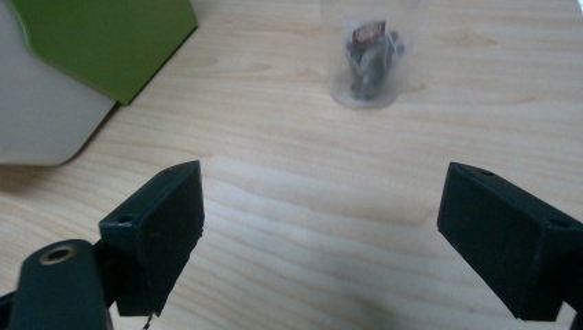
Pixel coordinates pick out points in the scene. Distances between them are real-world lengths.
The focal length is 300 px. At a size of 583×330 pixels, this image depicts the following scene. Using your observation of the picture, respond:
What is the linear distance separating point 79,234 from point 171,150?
0.230ft

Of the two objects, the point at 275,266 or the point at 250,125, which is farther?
the point at 250,125

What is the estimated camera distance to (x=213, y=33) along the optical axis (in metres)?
0.284

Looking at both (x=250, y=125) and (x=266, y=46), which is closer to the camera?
(x=250, y=125)

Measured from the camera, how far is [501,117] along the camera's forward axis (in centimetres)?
18.2

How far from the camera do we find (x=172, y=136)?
20.5 cm

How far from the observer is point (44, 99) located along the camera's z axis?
0.574 feet

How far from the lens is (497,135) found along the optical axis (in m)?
0.175

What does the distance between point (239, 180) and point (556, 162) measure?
6.85 inches

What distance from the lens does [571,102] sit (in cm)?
18.3

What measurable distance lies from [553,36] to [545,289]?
0.810 ft

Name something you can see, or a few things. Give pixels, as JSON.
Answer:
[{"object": "small clear cup", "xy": [370, 62]}]

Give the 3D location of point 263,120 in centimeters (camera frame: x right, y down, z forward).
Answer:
(-1.8, -3.1, 20.5)

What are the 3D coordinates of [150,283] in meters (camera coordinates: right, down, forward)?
(-0.031, 0.026, 0.065)

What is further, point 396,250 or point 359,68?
point 359,68

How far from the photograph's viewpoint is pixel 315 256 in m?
0.144

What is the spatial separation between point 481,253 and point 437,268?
0.063m

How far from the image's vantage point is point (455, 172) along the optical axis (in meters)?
0.087
